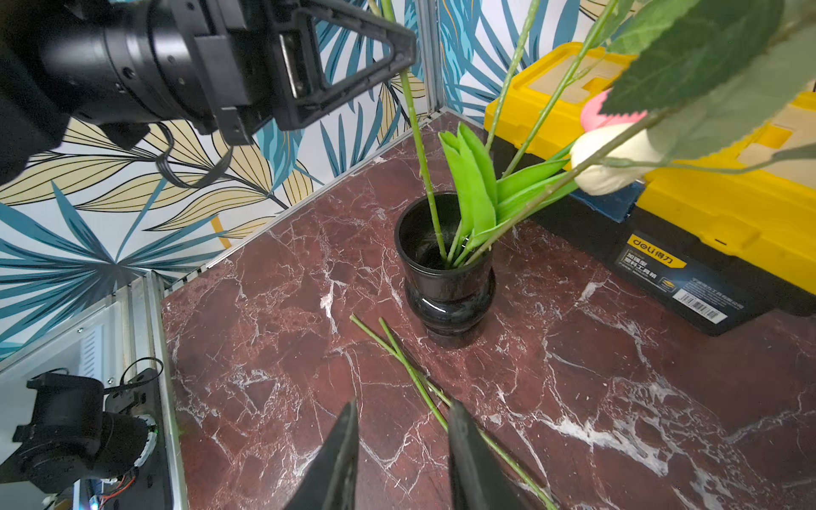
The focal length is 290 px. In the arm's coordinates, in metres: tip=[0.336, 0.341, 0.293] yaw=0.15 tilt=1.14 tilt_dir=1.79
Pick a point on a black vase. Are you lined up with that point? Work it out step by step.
Black vase: at (446, 283)
Going straight down, the gripper lands at: (442, 471)
Offset right in the image ≈ 0.021 m
Offset up in the image ≈ 0.117 m
Image right, in the arm's axes = (cos(yaw), sin(yaw)) = (cos(0.15), sin(0.15)) = (0.989, 0.149)
Image up, in the arm's axes = (-sin(yaw), cos(yaw)) = (-0.149, 0.989)
Move = offset right × image right + offset up × image up = 0.021 × (0.989, 0.149) + 0.117 × (-0.149, 0.989) = (0.003, 0.119) m
Goal = tip + move = (0.336, 0.341) + (0.003, 0.119) = (0.339, 0.460) m
Distance to move = √(0.003² + 0.119²) = 0.119 m
Lined up (within 0.02 m)? 0.119 ≥ 0.02, so no
